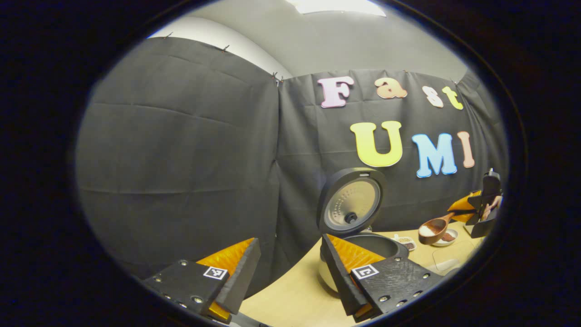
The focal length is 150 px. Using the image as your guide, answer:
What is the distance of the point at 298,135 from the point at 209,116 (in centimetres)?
63.9

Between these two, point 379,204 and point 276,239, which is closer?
point 379,204

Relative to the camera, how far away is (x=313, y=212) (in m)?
0.918

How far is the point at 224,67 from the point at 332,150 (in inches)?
39.93

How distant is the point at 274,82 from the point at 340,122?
2.687 ft

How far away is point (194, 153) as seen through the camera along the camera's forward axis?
577 millimetres

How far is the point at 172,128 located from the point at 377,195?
2.925 feet

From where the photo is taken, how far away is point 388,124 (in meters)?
0.784

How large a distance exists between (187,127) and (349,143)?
945 millimetres

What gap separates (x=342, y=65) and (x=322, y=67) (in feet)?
1.383

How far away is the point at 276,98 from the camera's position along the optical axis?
3.899ft

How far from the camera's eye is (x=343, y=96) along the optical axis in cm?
97.6

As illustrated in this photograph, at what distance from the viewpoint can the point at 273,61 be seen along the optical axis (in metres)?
2.166

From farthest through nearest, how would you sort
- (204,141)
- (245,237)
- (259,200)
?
1. (259,200)
2. (245,237)
3. (204,141)

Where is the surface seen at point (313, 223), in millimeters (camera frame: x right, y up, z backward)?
(159, -466, -916)

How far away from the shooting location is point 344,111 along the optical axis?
0.950 meters

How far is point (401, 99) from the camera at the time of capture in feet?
2.478

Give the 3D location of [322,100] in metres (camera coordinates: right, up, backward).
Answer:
(0.258, 0.583, -1.042)

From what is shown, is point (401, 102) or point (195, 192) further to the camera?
point (401, 102)

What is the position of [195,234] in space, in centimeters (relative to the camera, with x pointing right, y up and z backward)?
(-44.5, -37.4, -50.2)

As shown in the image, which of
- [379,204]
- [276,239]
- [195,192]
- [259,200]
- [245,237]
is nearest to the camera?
[379,204]

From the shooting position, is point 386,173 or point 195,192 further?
point 386,173

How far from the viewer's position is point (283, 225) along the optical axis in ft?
3.298
